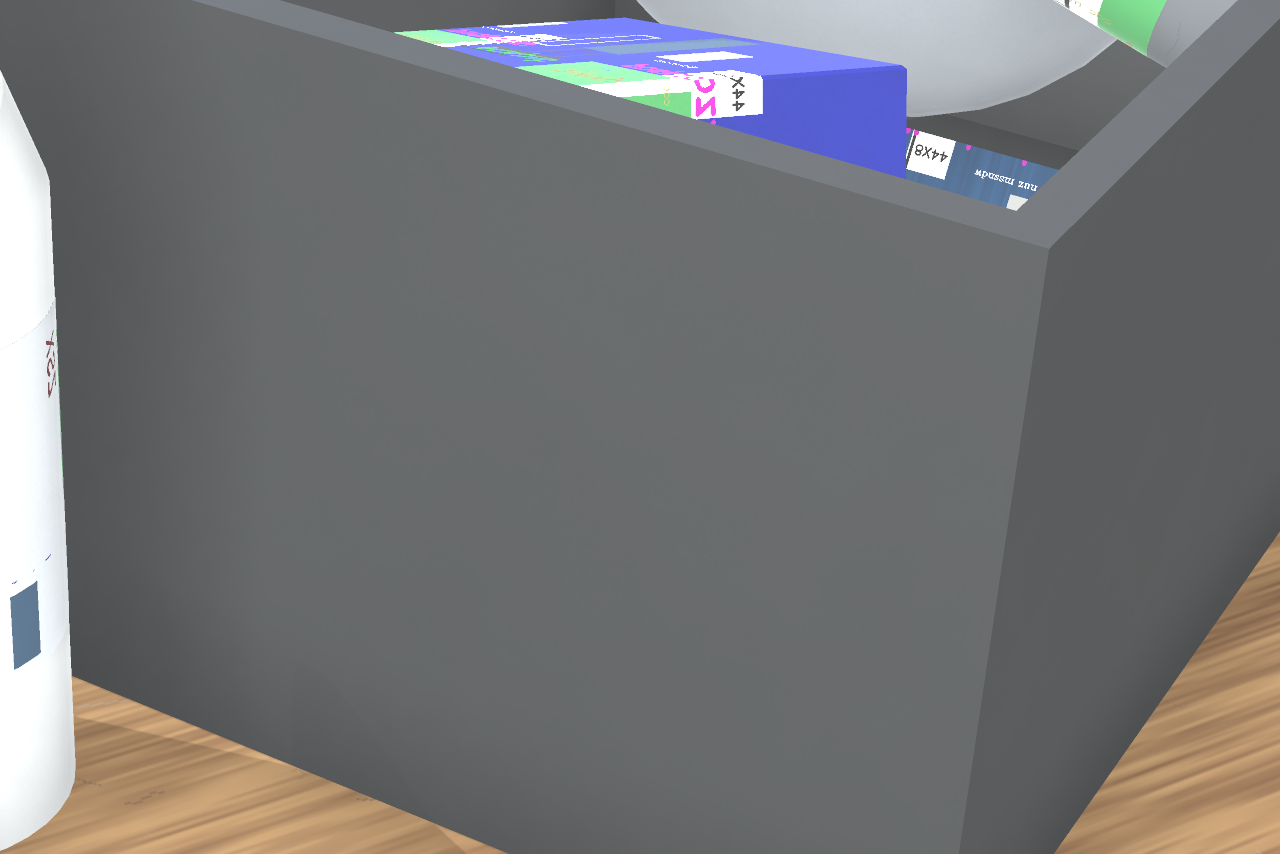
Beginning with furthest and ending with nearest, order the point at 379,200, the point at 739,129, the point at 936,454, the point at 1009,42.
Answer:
the point at 1009,42
the point at 739,129
the point at 379,200
the point at 936,454

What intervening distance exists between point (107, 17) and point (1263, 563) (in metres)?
0.322

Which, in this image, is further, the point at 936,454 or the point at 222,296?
the point at 222,296

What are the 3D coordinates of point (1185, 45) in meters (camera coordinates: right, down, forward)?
(0.130, -0.091, 0.698)

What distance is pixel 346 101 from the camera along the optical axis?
545mm

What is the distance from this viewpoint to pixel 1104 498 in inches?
22.37

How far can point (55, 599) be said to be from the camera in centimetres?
58.9

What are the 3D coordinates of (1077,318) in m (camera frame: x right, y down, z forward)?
(0.076, -0.019, 0.513)

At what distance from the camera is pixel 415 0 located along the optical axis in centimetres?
86.1

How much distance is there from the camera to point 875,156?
611mm

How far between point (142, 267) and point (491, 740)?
11.9 centimetres

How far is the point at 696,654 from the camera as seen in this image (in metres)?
0.561

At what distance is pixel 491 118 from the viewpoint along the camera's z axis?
0.530 m

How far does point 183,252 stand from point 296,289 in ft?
0.088

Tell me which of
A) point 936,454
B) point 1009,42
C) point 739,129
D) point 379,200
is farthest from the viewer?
point 1009,42

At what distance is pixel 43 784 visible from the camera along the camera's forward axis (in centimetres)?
60.3

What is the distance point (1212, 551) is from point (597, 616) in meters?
0.173

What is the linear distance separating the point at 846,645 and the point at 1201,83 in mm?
124

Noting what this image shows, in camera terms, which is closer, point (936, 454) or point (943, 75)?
point (936, 454)

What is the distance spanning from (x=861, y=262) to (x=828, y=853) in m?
0.126

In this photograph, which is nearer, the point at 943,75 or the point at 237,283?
the point at 237,283

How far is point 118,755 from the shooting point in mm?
630

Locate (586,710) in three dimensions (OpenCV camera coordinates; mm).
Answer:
(-11, 56, 581)
